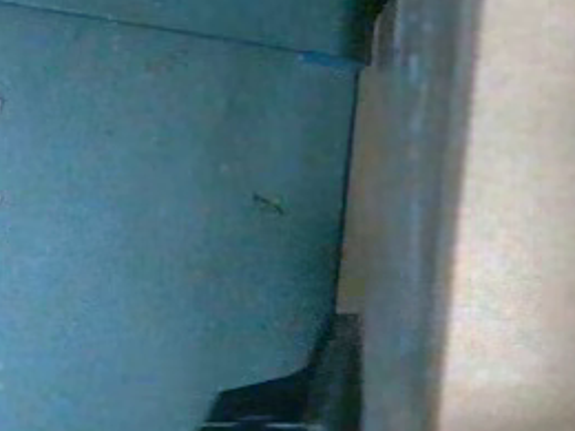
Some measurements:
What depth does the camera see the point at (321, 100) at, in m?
0.262 m

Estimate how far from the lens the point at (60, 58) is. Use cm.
25.5 cm

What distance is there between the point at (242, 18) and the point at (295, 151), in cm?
3.6 cm

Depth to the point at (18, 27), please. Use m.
0.253 m

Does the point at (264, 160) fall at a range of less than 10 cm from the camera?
no

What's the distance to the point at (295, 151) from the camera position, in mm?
263 mm

